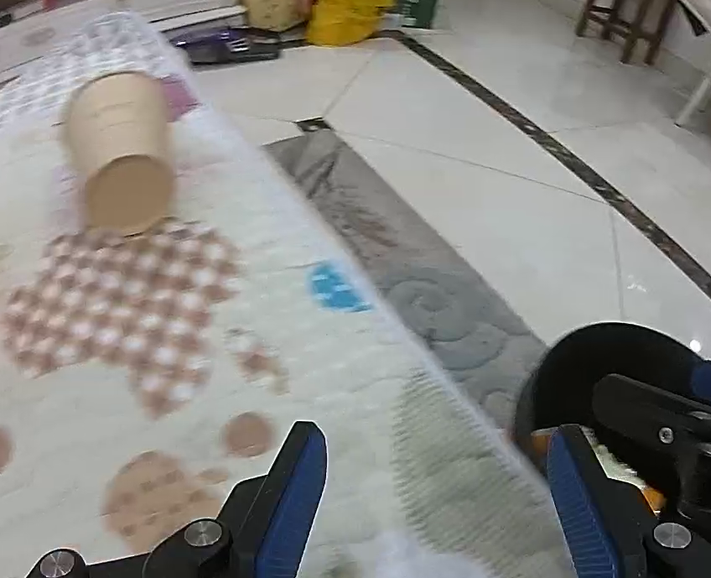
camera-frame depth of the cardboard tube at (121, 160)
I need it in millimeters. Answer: about 252 millimeters
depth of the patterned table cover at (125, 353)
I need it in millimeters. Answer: about 237 millimeters
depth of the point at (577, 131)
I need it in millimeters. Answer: about 1536 millimeters
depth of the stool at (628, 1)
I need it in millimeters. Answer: about 2215 millimeters
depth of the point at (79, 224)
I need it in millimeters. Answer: about 299 millimeters
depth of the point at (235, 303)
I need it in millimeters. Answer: about 263 millimeters
